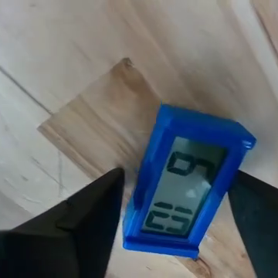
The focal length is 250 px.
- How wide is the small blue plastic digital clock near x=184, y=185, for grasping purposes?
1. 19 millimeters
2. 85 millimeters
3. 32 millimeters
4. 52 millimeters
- 3
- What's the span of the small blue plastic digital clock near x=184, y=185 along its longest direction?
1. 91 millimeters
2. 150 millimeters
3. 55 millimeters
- 3
